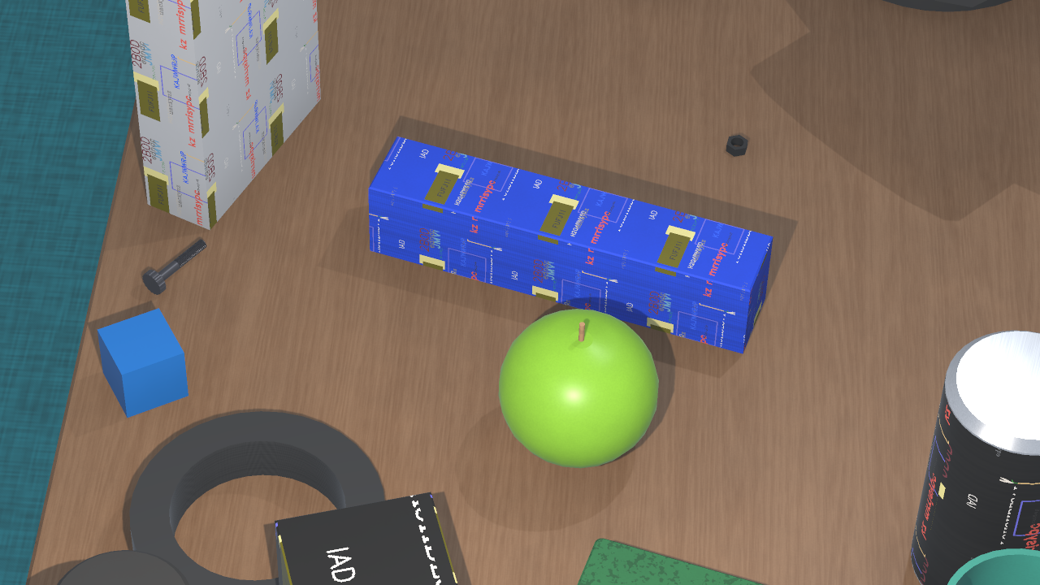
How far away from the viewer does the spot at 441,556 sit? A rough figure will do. 1.1 m
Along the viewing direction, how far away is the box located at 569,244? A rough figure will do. 1.3 m
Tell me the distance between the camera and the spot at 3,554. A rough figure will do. 2.3 m
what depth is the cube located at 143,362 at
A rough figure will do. 1.3 m
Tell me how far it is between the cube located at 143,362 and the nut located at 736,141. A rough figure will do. 0.3 m
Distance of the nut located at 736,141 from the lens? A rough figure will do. 1.4 m
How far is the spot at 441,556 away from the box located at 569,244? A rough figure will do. 0.2 m
